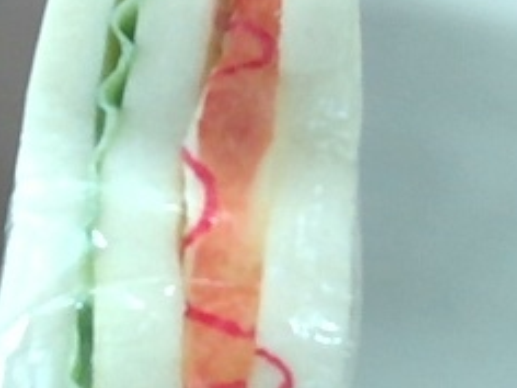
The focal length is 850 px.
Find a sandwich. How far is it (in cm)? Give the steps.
Position in the image: (171, 349)
Edge pixels: (6, 255), (354, 261)
Apparent size = √((354 − 6)² + (261 − 255)²) = 348 px
Actual size ≈ 4.6 cm
Distance from the camera = focal length × actual size / apparent size = 850 × 4.6 / 348 = 11.2 cm
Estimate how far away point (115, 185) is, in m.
0.115
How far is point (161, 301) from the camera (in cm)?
10.9
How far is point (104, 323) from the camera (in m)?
0.109
